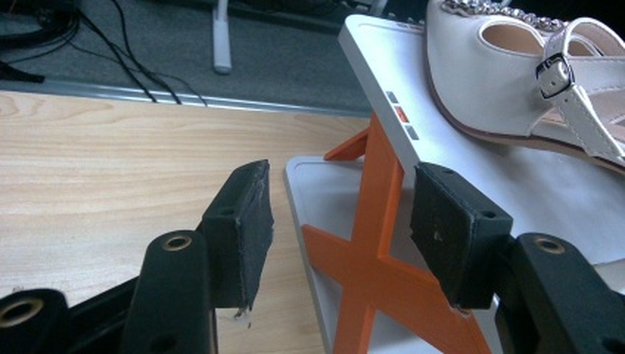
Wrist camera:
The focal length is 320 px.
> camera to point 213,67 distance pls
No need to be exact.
Approximately 134 centimeters.
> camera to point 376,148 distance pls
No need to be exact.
Approximately 18 centimeters.
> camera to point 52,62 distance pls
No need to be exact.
Approximately 110 centimeters.
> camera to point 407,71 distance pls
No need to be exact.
Approximately 20 centimeters.
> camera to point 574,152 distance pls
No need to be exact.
Approximately 14 centimeters.
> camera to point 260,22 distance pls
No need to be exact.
Approximately 168 centimeters.
